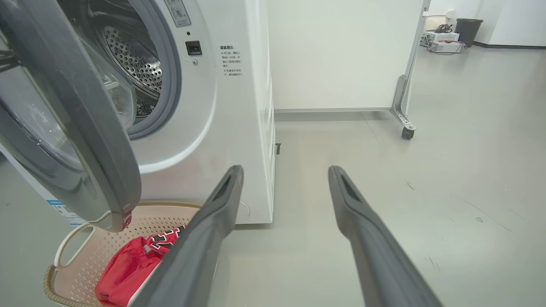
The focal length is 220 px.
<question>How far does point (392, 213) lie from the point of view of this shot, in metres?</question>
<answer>0.63 m</answer>
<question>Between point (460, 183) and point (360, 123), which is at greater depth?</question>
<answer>Point (360, 123)</answer>
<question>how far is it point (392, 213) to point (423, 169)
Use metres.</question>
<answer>0.28 m</answer>
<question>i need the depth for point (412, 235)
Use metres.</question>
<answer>0.56 m</answer>
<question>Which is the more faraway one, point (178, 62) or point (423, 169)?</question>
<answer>Point (423, 169)</answer>
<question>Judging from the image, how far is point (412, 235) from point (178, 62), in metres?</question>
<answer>0.68 m</answer>
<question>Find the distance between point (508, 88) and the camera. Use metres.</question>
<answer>1.44 m</answer>
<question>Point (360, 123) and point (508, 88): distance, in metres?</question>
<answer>1.28 m</answer>
